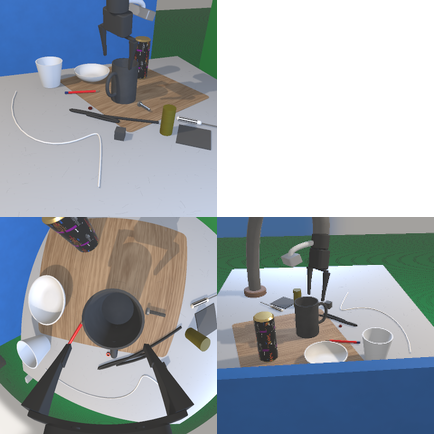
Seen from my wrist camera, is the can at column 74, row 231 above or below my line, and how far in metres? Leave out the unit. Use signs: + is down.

-0.149

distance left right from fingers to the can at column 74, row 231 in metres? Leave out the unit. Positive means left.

+0.047

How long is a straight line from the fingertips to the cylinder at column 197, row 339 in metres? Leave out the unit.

0.188

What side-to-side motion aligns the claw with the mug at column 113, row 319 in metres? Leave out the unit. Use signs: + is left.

-0.012

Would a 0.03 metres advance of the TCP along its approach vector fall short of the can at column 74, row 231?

yep

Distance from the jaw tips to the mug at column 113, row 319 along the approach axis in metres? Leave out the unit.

0.112

